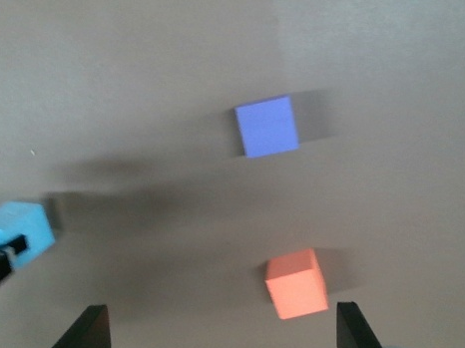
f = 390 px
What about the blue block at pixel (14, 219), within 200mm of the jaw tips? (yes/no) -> no
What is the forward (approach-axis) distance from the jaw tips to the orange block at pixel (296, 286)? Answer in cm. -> 30.8cm
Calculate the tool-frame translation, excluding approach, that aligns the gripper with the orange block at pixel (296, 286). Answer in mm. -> 74mm to the right, then 125mm down
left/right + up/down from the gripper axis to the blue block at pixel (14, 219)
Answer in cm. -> 28.6cm to the left, then 4.3cm down
